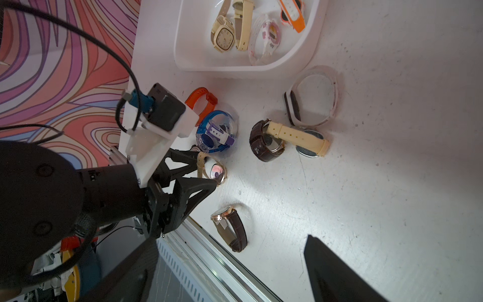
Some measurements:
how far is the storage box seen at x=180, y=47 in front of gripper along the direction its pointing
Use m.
0.314 m
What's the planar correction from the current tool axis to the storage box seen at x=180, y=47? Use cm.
left: 10.8 cm and up: 10.8 cm
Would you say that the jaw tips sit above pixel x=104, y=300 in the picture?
yes
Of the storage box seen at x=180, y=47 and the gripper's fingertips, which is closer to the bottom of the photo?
the gripper's fingertips
